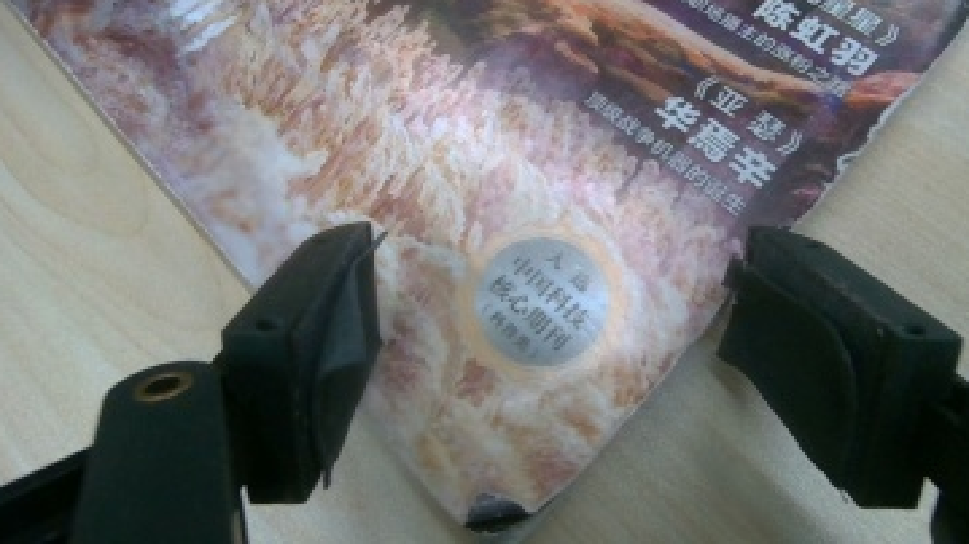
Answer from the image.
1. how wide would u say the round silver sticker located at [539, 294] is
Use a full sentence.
A gripper closing on the round silver sticker located at [539, 294] needs an opening of about 0.023 metres.
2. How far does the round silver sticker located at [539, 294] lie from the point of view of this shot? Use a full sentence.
The camera sees the round silver sticker located at [539, 294] at a depth of 0.106 metres.
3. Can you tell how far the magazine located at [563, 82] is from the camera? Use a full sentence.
Measured from the camera, the magazine located at [563, 82] is 0.123 metres away.
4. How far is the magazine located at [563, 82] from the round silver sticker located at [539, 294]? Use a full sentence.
The 3D distance between the magazine located at [563, 82] and the round silver sticker located at [539, 294] comes to 0.046 metres.
